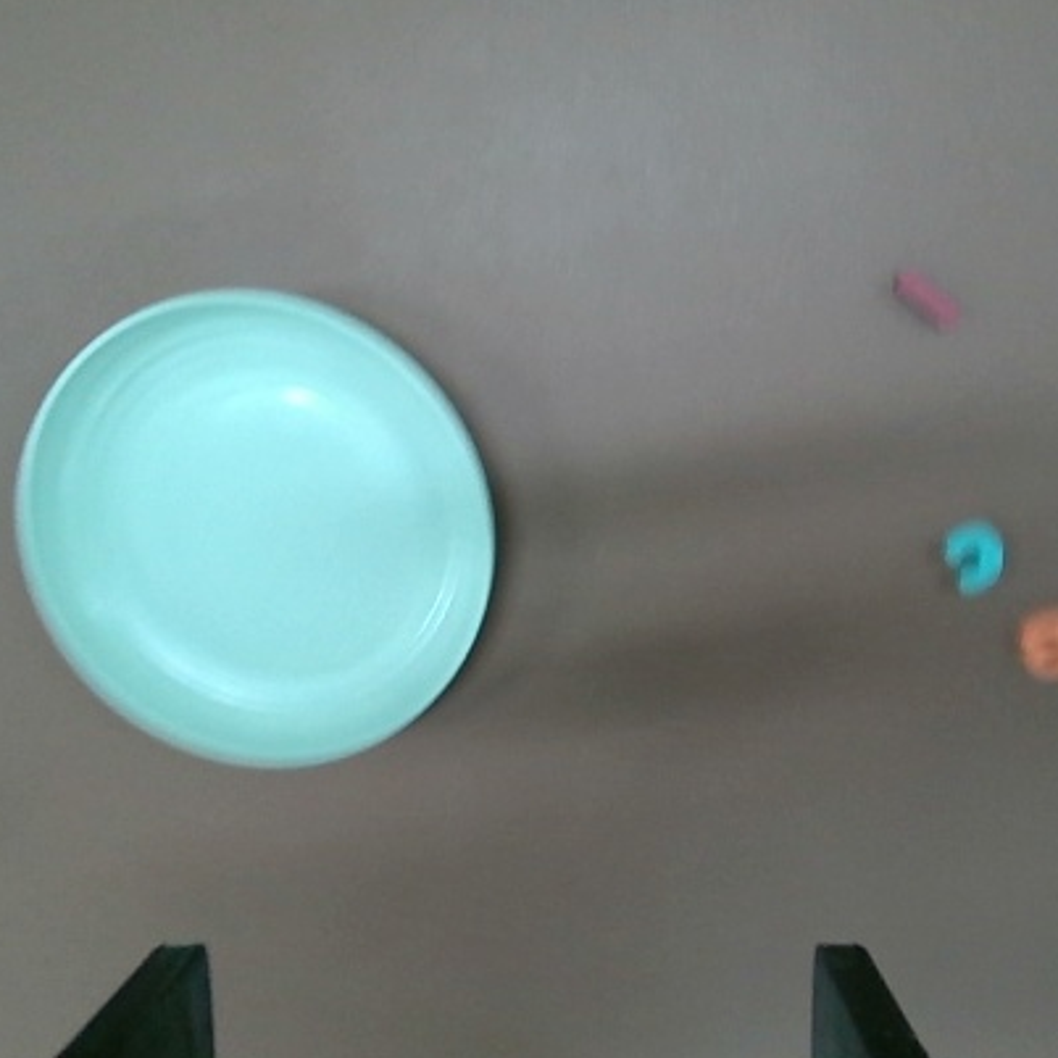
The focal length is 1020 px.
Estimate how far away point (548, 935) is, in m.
0.48
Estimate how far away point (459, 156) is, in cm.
39.8
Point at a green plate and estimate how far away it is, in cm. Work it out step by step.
Location: (259, 522)
Opposite edges: (19, 527), (493, 527)
Size in the image = 493 − 19 = 474 px
True size ≈ 19.7 cm
Distance from the camera = focal length × true size / size in the image = 1020 × 19.7 / 474 = 42.4 cm
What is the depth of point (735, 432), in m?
0.42
